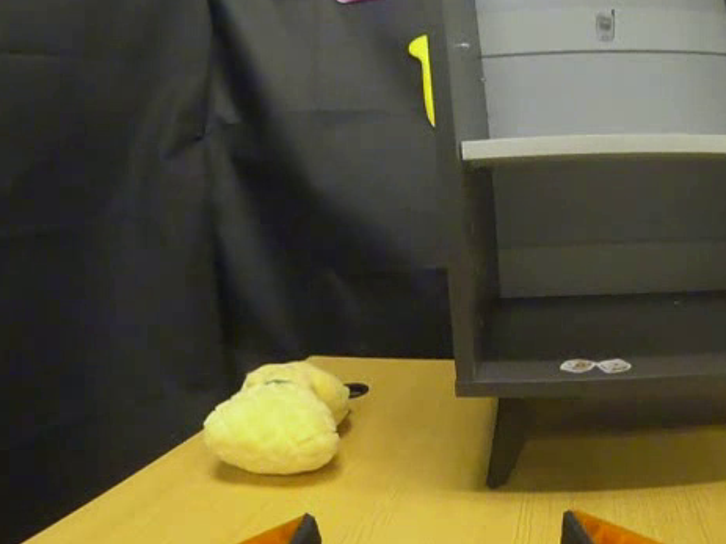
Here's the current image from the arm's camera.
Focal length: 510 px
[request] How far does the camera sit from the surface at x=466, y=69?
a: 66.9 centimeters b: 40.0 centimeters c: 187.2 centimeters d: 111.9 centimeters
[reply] b
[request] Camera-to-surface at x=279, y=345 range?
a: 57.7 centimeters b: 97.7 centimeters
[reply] b
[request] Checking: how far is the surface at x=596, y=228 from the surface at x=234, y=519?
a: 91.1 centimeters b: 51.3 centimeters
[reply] b
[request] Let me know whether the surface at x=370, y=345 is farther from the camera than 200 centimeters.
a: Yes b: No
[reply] b
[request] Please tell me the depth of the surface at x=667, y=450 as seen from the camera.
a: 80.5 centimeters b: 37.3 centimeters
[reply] b
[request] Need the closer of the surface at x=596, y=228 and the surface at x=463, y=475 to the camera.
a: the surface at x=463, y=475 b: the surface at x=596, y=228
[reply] a
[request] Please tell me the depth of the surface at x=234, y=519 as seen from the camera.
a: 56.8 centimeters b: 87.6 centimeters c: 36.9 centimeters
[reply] c
